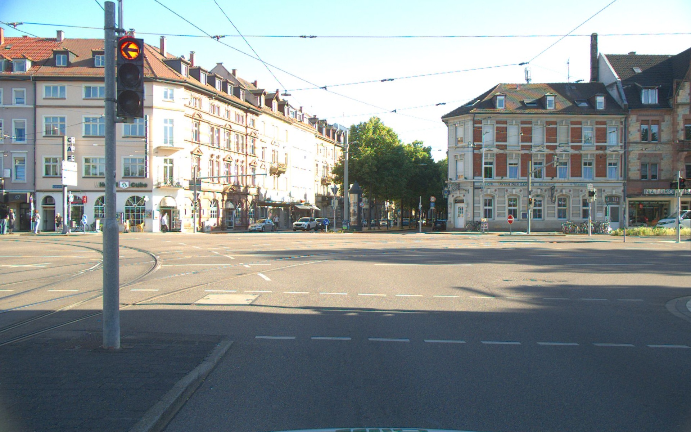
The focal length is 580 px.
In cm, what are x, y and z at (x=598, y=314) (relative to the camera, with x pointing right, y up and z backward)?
(391, -153, -918)

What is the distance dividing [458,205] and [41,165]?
136 ft

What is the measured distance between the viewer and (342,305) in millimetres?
9402

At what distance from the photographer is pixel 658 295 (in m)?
11.4

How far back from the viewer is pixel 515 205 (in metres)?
58.3

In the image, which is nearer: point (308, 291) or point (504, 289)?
point (308, 291)

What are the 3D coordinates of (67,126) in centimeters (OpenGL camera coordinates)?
(-2785, 805, -5700)

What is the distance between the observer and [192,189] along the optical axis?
58.4m

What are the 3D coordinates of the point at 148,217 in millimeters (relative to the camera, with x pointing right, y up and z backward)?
(-19906, -467, -57137)

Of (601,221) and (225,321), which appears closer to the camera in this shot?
(225,321)

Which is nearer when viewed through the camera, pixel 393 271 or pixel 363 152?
pixel 393 271

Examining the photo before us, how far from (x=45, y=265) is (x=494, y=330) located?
1321cm

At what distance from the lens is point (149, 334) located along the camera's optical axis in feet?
23.0

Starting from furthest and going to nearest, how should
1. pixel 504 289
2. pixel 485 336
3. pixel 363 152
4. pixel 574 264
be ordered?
pixel 363 152 → pixel 574 264 → pixel 504 289 → pixel 485 336

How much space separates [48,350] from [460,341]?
4580 mm

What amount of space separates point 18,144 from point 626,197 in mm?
60321

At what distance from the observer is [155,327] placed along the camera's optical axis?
24.0 ft

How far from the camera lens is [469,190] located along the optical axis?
57904mm

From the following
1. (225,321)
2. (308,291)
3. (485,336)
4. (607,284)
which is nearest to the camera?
(485,336)

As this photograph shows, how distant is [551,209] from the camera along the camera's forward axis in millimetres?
57953

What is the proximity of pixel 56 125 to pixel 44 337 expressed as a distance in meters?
57.3

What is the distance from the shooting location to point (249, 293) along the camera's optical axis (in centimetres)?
1034

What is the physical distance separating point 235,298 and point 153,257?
1012cm
